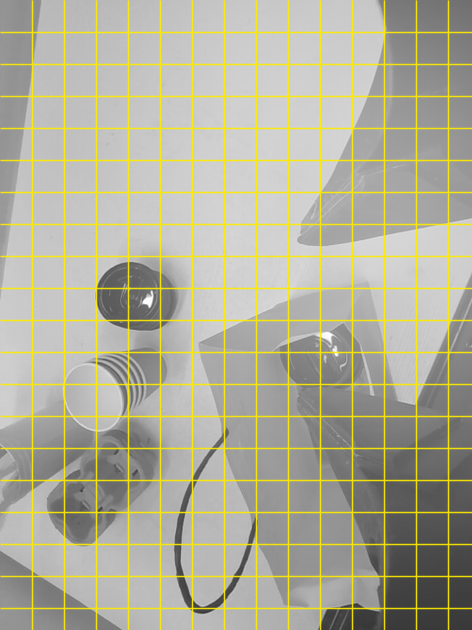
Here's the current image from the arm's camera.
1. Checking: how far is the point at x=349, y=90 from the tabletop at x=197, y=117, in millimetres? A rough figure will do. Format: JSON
{"answer_mm": 199}
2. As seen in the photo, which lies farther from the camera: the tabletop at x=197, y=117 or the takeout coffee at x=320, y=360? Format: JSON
{"answer": "tabletop"}
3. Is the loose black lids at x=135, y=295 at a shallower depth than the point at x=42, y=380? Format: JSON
{"answer": true}
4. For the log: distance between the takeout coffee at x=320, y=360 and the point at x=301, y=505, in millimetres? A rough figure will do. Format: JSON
{"answer_mm": 136}
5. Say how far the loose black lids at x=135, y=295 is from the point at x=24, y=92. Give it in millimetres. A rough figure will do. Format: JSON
{"answer_mm": 390}
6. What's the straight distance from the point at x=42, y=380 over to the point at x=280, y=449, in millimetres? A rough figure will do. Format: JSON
{"answer_mm": 481}
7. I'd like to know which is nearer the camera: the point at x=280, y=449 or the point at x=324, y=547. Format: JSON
{"answer": "point at x=324, y=547"}
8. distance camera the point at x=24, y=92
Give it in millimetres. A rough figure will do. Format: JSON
{"answer_mm": 603}
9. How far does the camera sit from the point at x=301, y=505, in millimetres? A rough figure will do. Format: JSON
{"answer_mm": 356}
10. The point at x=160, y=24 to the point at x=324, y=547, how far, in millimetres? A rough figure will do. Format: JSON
{"answer_mm": 645}
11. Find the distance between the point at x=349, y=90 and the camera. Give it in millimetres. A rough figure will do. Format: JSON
{"answer_mm": 460}
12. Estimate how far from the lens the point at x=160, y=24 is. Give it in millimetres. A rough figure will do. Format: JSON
{"answer_mm": 520}
